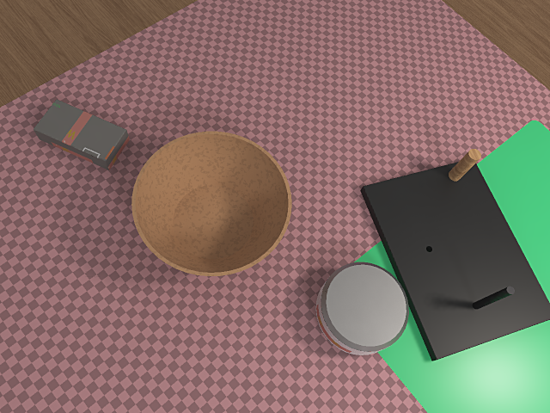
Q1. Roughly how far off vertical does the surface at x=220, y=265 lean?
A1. Roughly 32 degrees

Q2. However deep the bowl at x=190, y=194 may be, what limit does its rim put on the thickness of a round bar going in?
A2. Roughly 14.2cm

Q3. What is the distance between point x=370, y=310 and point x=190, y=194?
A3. Roughly 21.8cm

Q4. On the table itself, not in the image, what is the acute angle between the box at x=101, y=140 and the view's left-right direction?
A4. Roughly 23 degrees

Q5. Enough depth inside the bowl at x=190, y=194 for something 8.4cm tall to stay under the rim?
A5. No

